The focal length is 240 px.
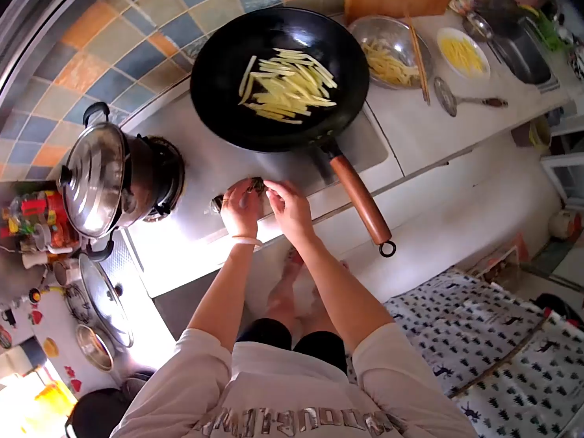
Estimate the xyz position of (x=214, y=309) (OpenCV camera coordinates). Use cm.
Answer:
(-12.5, 14.7, 36.2)

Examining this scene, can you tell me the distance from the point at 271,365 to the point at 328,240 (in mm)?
769

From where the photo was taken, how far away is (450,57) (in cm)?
45.8

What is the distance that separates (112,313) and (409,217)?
4.610ft

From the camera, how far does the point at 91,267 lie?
1.876 ft

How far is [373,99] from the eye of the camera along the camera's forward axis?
506 millimetres

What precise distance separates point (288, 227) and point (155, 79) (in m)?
0.513

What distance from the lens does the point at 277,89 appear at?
452 mm

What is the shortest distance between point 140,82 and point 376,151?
0.594 metres

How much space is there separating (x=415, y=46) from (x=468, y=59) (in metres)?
0.245

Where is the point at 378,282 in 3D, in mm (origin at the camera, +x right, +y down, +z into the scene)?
(504, 363, 1317)

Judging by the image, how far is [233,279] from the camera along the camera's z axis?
0.405 m

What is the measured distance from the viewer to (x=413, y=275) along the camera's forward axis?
1279 mm

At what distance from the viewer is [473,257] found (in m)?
1.252

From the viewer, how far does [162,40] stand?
13.98 inches

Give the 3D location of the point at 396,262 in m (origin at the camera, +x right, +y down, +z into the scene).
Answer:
(0.593, 0.238, 1.261)

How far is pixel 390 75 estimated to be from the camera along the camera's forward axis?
47.8 centimetres
